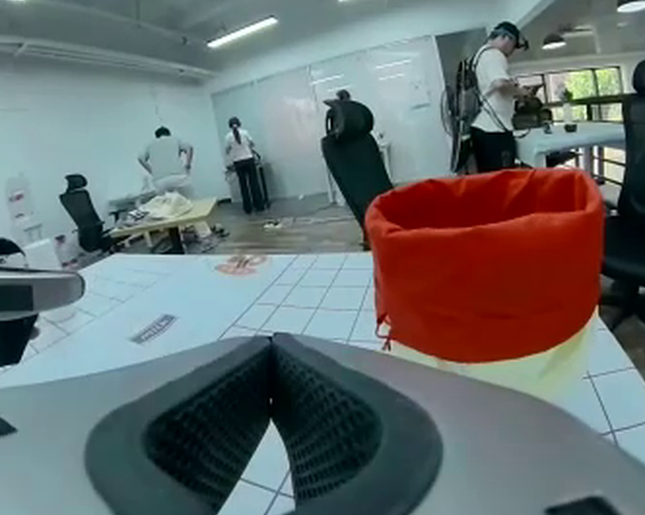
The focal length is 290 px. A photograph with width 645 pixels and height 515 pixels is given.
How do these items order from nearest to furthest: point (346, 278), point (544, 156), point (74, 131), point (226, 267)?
point (346, 278) → point (226, 267) → point (544, 156) → point (74, 131)

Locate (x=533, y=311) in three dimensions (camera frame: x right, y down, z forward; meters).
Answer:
(0.120, 0.035, 0.157)

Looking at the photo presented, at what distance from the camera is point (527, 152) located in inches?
72.51

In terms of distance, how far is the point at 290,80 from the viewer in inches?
178.18

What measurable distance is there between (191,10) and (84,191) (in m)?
3.645

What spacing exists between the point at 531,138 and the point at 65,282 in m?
2.584

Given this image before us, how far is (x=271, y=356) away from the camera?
11.0 cm

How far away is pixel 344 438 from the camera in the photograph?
0.275ft

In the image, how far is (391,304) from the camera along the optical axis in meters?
0.212

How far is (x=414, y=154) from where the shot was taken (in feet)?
15.206

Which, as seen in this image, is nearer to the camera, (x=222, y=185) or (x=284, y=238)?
(x=284, y=238)

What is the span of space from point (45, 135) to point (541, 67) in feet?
24.491

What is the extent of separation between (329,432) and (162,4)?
18.326 feet

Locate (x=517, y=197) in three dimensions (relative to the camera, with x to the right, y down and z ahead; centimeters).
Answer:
(18.9, -4.9, 25.8)

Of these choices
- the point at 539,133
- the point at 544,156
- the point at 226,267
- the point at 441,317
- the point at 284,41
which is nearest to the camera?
the point at 441,317

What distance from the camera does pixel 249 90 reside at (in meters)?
4.731

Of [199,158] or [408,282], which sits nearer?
[408,282]

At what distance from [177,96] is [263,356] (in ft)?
18.641

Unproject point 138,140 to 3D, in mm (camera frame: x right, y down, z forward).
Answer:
(-2775, -1680, 3641)

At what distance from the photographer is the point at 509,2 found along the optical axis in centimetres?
279.2

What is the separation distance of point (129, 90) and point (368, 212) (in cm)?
495.1

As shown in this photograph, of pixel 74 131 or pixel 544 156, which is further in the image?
pixel 74 131

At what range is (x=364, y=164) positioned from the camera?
1.135 metres
